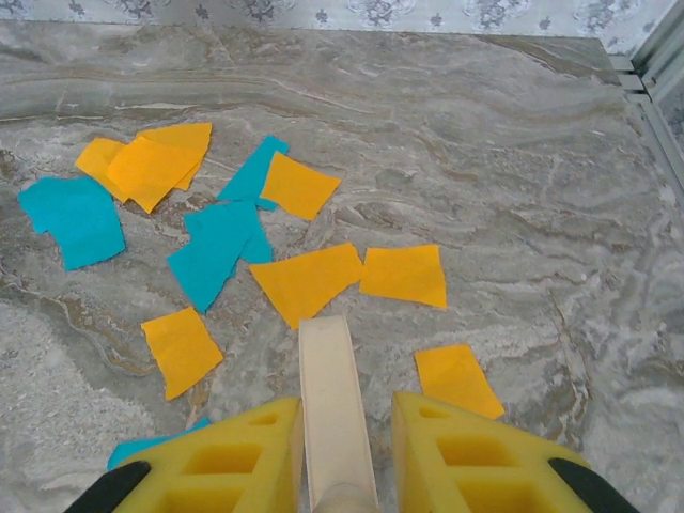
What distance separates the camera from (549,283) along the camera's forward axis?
31.3 cm

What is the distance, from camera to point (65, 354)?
0.873 feet

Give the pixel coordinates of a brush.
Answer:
(333, 395)

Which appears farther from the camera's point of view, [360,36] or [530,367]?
[360,36]

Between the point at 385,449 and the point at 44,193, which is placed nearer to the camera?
the point at 385,449

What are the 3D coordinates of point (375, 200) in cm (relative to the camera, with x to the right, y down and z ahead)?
(2.6, -4.5, 33.5)

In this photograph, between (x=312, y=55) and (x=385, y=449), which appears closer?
(x=385, y=449)

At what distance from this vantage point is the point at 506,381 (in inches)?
10.96

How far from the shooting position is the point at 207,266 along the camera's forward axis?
0.297 m

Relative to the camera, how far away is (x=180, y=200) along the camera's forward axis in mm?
323

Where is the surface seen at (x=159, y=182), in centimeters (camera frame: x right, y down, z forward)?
(-14.3, -5.8, 32.4)

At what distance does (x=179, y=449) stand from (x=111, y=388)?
9.08 inches

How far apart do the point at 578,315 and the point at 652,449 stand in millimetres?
93

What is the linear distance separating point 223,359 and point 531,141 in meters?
0.318

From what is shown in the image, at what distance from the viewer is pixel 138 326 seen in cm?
27.7

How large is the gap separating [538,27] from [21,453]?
563 millimetres

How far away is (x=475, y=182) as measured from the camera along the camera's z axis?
1.149 ft

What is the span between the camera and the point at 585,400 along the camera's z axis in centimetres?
27.6
